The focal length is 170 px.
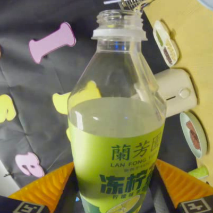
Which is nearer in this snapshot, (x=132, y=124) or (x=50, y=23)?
(x=132, y=124)

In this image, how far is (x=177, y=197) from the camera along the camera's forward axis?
0.263 ft

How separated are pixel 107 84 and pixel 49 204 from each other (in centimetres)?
8.6

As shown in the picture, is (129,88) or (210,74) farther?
(210,74)

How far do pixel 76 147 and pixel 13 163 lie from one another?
134.8cm

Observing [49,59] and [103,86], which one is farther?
[49,59]

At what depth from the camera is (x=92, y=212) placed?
11.6 cm

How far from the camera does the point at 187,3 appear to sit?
27.5cm

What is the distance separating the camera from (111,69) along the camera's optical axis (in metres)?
0.087

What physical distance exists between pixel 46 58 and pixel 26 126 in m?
0.500

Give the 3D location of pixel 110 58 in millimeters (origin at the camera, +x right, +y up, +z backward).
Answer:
(2, 29, -88)

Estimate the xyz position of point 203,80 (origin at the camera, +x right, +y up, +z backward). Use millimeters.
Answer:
(284, 82, -441)

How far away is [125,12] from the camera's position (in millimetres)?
81

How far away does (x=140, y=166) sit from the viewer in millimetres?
95

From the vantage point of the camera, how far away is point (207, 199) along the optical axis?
0.064 m

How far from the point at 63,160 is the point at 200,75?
0.925 m

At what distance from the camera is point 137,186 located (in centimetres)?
10.1
